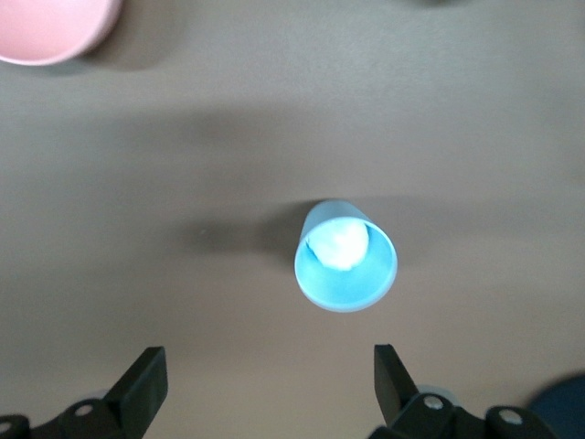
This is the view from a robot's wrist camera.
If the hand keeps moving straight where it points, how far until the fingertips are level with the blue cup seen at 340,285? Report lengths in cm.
About 14.2 centimetres
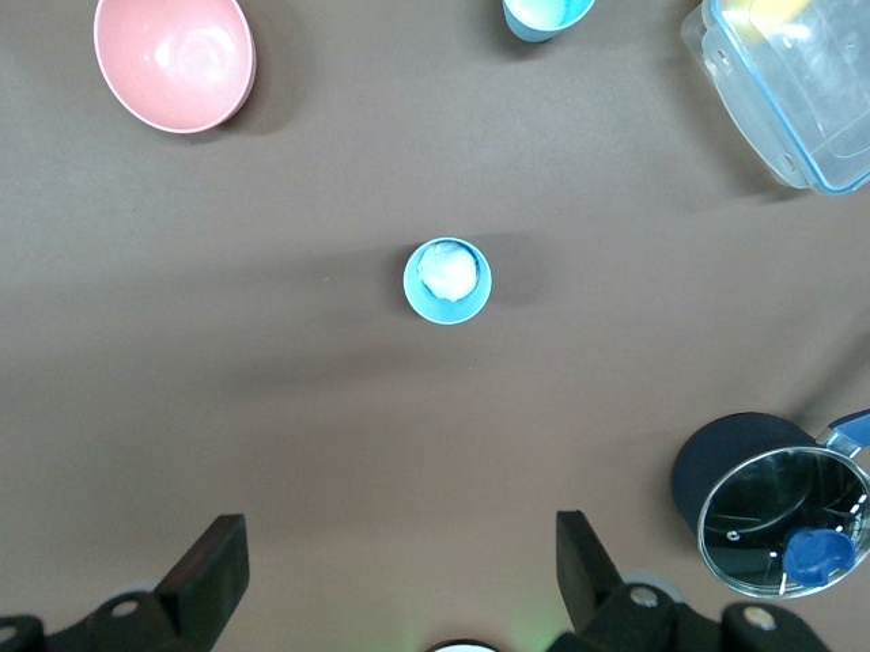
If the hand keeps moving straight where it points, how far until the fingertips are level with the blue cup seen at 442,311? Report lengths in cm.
About 36.3 centimetres
